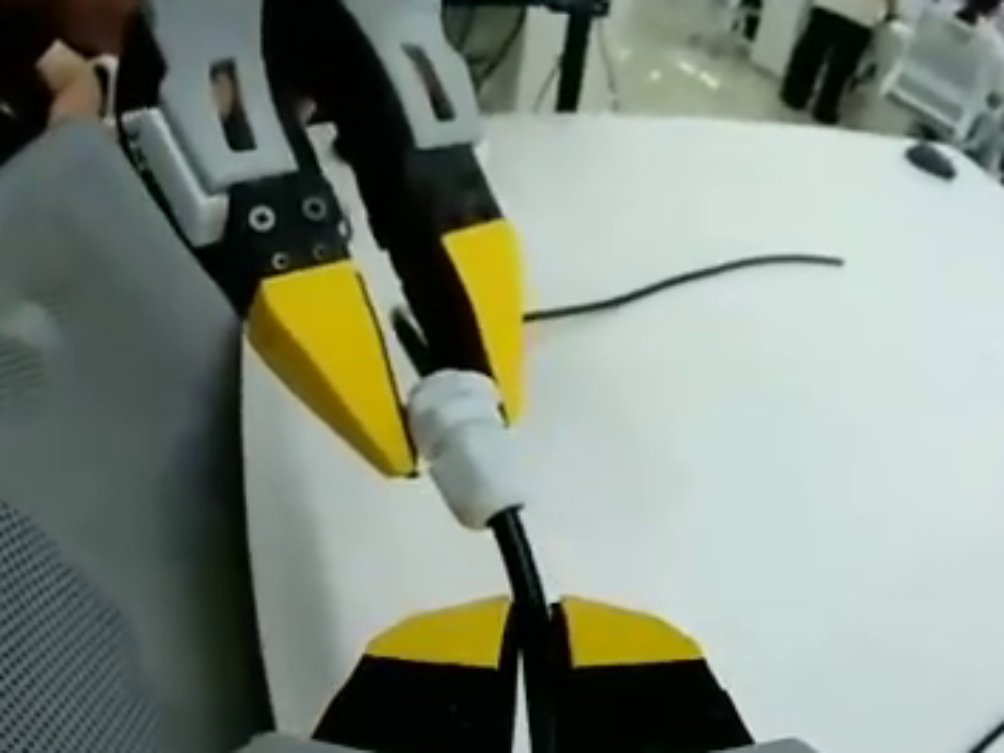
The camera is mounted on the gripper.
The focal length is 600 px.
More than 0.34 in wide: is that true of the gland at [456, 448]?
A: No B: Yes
B

